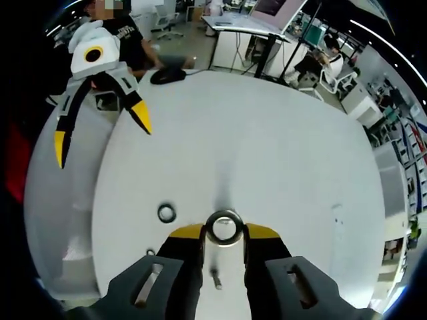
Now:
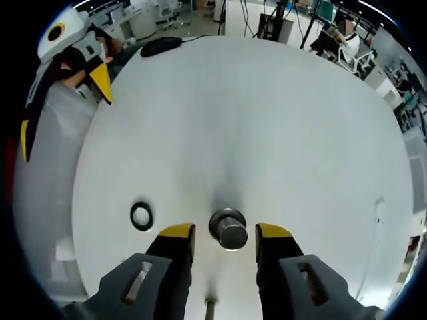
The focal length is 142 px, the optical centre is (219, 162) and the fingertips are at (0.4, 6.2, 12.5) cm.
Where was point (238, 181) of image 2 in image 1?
[232, 189]
